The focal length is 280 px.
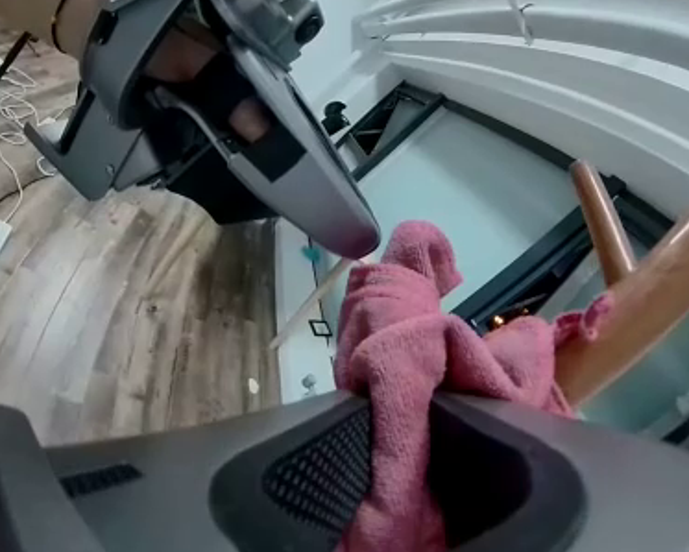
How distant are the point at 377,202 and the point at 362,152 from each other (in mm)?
695

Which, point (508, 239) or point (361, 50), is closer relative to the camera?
point (508, 239)

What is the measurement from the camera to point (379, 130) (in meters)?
2.549

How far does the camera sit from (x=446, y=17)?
1.166 metres

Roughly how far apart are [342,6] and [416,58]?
132.9 centimetres

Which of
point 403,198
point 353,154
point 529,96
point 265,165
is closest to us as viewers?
point 265,165

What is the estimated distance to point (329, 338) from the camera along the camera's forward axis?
5.538ft

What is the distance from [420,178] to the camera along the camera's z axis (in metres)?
1.712

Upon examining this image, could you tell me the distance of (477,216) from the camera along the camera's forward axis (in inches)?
51.10

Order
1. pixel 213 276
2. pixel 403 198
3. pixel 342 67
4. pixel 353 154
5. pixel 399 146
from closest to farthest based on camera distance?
pixel 213 276, pixel 403 198, pixel 399 146, pixel 353 154, pixel 342 67

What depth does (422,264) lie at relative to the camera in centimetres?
11.1

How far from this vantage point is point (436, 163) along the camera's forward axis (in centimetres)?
165.3

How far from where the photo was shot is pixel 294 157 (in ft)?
0.346

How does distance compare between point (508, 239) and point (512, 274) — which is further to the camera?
point (508, 239)

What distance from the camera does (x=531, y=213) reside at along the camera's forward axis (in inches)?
42.64

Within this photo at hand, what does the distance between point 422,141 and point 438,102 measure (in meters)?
0.371

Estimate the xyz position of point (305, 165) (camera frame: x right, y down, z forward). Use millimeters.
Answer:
(-17, -44, 107)

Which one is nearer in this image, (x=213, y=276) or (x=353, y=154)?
(x=213, y=276)

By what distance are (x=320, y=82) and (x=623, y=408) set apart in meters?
3.763

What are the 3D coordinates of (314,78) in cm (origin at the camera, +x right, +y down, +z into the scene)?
(-42.1, -225.2, 279.0)

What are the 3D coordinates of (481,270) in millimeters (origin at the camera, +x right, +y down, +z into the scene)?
(633, -20, 1186)

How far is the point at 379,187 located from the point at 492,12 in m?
1.322

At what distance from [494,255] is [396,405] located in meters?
1.274
